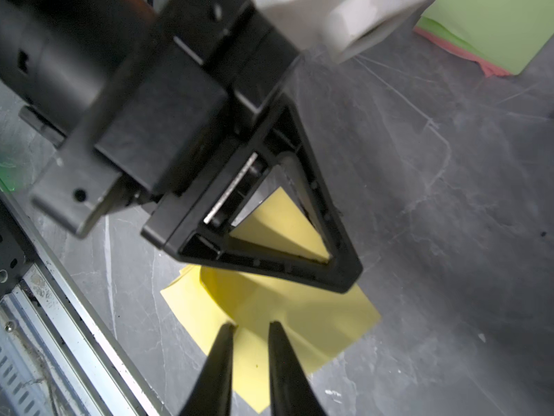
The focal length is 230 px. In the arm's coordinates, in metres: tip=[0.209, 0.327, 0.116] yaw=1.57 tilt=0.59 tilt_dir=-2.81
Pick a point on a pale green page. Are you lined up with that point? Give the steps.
Pale green page: at (507, 28)
Spot straight below the gripper: (272, 279)
Error right in the picture ≈ 0.168 m
Error up in the picture ≈ 0.173 m
Picture right, in the arm's axes = (cos(yaw), sin(yaw)) = (cos(1.57), sin(1.57)) = (0.001, 1.000)
Picture up, in the arm's axes = (-sin(yaw), cos(yaw)) = (-1.000, 0.001)
Move = error right × picture right + error up × picture up = 0.168 × (0.001, 1.000) + 0.173 × (-1.000, 0.001) = (-0.173, 0.168) m
Goal = tip + move = (0.209, 0.327) + (-0.173, 0.168) = (0.036, 0.495) m
Length of the move = √((-0.173)² + 0.168²) = 0.241 m
Lined up (within 0.02 m)? 0.241 ≥ 0.02, so no
